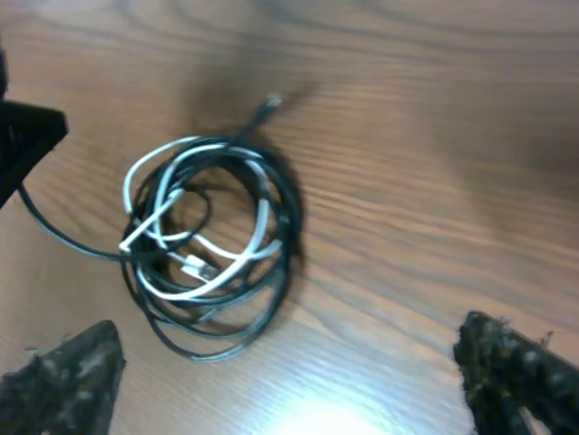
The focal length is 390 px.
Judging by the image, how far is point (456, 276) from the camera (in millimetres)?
230

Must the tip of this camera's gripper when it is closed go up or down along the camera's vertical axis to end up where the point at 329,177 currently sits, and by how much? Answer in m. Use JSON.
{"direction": "up", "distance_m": 0.063}

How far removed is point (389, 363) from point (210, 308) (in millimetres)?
134

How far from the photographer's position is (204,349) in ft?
0.962

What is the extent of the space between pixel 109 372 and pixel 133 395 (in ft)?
0.859

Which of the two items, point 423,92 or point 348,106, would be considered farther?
point 348,106

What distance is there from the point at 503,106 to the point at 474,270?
100 mm

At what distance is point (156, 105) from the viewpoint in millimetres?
370

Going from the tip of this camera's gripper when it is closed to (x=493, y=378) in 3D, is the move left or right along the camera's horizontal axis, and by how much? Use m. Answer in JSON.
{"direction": "right", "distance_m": 0.045}

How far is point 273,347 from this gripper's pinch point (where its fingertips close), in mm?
183

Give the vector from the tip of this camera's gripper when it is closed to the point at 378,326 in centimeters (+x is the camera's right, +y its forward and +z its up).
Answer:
(5.7, 14.8, -3.3)

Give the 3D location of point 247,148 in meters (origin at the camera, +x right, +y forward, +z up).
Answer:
(-0.032, 0.297, 0.053)

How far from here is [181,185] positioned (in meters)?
0.319

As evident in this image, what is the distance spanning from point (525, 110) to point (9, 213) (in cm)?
51.3

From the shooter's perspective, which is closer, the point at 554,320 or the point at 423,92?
the point at 554,320

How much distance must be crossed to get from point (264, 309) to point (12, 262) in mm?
323

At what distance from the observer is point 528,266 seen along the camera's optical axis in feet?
0.706

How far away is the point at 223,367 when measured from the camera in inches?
11.15

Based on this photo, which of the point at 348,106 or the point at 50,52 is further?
the point at 50,52

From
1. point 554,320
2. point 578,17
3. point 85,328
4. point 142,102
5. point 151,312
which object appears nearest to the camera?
point 554,320

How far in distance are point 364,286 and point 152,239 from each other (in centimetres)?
17.5

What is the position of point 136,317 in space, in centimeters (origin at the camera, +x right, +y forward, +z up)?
(-12.9, 32.8, -8.4)

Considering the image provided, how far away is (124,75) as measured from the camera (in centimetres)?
40.1

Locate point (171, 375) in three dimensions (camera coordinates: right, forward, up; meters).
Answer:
(-0.091, 0.301, -0.122)

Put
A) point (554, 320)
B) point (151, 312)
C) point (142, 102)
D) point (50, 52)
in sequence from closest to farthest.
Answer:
point (554, 320)
point (151, 312)
point (142, 102)
point (50, 52)

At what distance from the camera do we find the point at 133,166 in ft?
1.206

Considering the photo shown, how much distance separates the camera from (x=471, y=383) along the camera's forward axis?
93 mm
